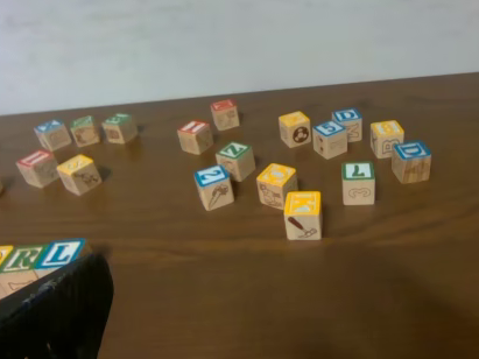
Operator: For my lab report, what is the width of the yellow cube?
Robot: 1.2 inches
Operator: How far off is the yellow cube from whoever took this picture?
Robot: 12.5 inches
